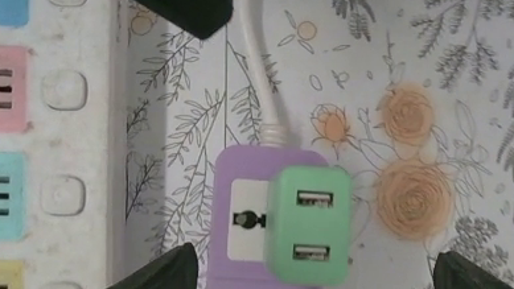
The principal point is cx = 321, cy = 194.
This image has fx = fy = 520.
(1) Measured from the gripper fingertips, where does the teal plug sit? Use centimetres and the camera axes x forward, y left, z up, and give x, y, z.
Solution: (2.4, 0.2, 1.2)
